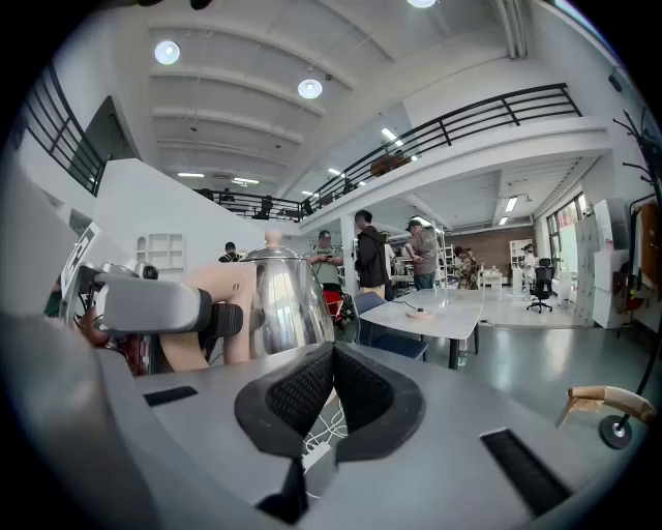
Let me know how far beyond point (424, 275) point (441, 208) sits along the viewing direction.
1.87 meters
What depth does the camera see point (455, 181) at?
2.39 meters
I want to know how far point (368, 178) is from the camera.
3.48 meters
